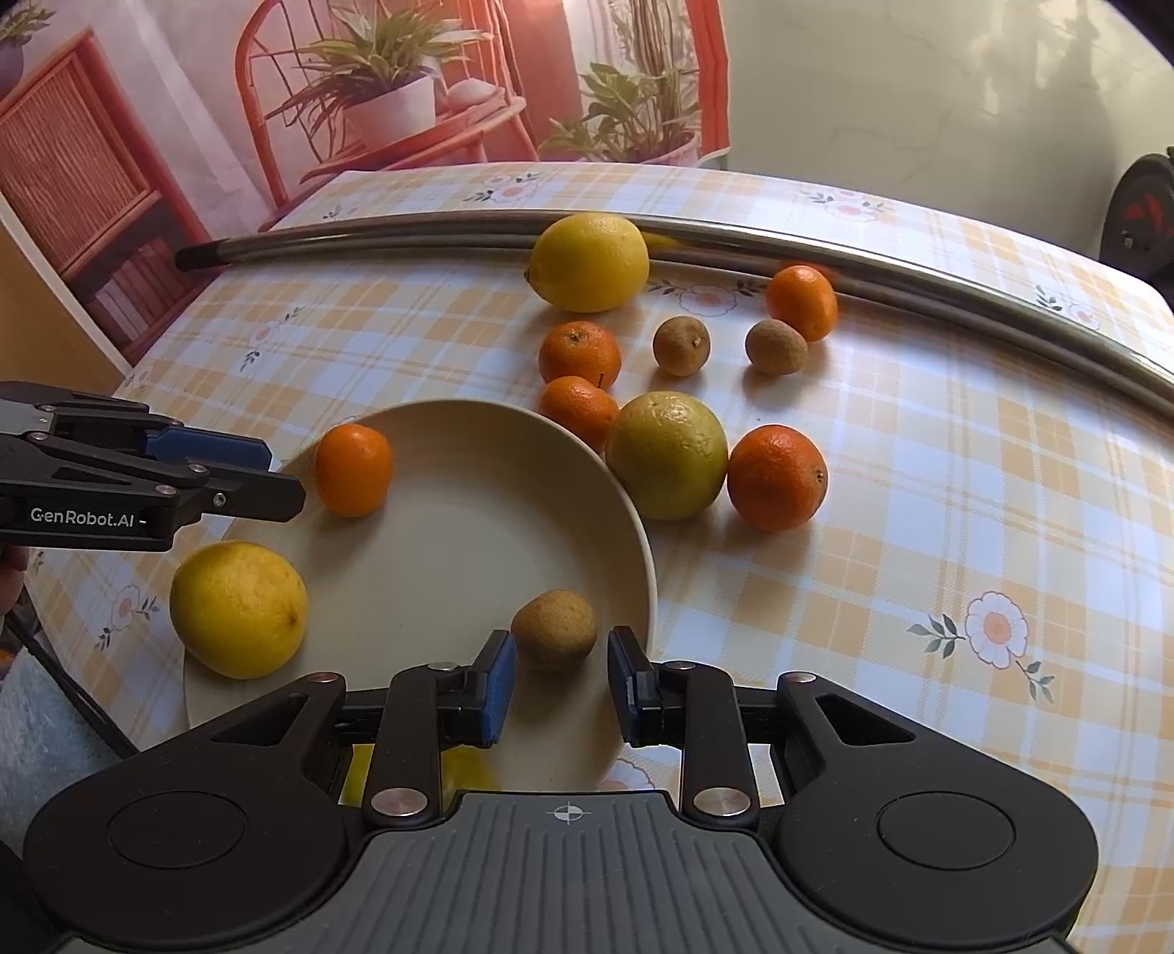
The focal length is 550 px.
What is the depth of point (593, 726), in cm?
16.2
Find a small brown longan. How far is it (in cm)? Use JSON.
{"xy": [555, 630], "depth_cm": 15.6}
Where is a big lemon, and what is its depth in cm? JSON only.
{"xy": [589, 261], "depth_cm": 25.3}
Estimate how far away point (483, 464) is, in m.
0.23
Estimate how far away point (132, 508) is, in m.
0.12
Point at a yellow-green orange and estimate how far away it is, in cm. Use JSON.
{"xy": [666, 456], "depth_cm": 18.5}
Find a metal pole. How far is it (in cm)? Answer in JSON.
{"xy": [917, 277], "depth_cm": 22.5}
